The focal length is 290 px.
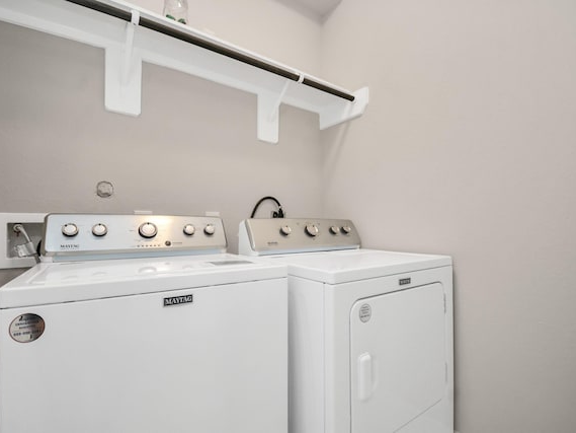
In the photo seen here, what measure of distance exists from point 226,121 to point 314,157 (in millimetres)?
664

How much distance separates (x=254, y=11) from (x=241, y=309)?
5.79 feet

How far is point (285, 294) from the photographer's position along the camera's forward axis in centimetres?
90

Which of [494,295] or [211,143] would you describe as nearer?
[494,295]

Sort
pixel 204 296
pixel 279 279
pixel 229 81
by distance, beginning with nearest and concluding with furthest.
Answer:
pixel 204 296 < pixel 279 279 < pixel 229 81

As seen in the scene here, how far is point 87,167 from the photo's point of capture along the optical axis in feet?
4.08

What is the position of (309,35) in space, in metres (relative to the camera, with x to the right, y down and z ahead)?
(0.15, -1.24, 2.02)

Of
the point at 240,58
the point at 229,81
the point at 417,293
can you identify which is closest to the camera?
the point at 417,293

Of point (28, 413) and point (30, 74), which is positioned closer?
point (28, 413)

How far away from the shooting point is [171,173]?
1.44 m

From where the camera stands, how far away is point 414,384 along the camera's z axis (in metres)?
1.07

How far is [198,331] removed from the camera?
741mm

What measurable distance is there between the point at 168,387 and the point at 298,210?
4.36 ft

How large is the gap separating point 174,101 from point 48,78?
0.49 metres

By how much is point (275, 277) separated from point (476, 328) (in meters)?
0.93

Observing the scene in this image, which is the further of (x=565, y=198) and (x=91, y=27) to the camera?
(x=91, y=27)

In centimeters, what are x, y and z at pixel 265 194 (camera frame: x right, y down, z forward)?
(-13, -13, 176)

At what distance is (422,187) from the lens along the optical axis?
143 centimetres

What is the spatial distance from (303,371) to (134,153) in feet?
3.83

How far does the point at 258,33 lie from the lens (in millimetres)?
1765

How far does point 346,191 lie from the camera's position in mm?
1840

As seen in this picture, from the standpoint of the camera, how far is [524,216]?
109 centimetres

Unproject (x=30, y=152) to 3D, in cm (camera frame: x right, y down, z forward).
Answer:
(-100, -25, 114)
